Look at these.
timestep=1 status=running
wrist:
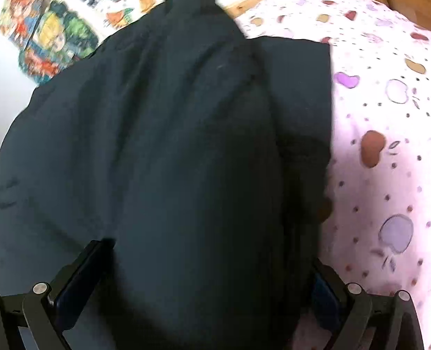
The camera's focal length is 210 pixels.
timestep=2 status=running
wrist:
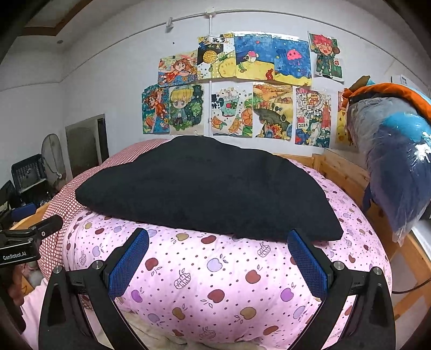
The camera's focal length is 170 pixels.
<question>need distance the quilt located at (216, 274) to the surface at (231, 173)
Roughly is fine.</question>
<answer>15 cm</answer>
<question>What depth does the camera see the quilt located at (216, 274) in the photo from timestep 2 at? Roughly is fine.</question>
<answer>18 cm</answer>
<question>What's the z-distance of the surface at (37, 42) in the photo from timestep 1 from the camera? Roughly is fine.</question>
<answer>51 cm</answer>
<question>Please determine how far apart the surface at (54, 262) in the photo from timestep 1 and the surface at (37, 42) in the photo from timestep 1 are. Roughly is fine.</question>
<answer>95 cm</answer>
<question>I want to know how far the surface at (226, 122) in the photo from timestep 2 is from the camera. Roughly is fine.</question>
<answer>102 cm</answer>
